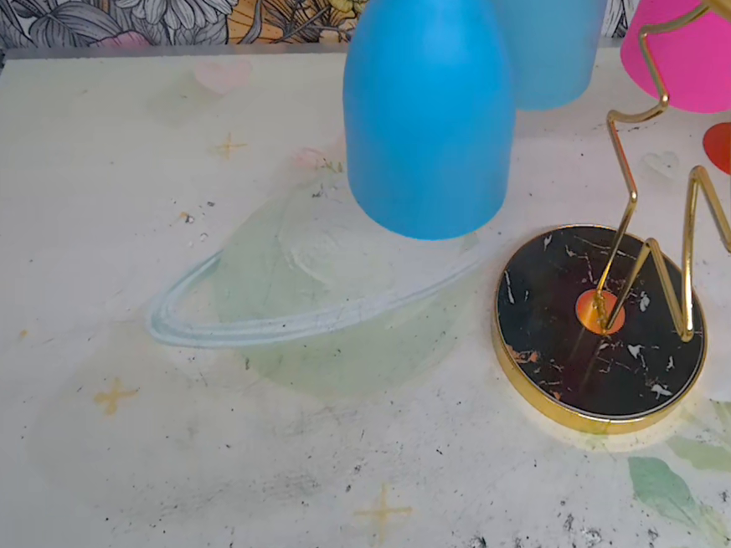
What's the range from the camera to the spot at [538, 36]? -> 28.6 cm
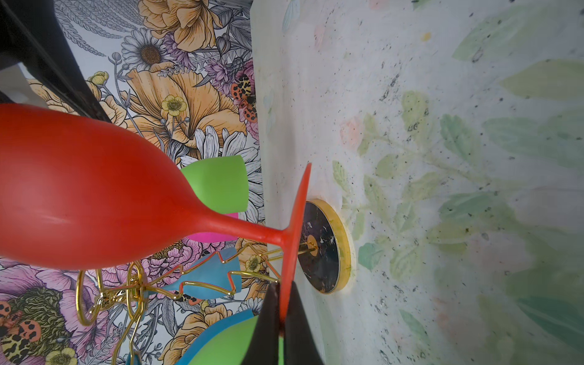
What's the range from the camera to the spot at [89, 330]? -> 53.0 cm
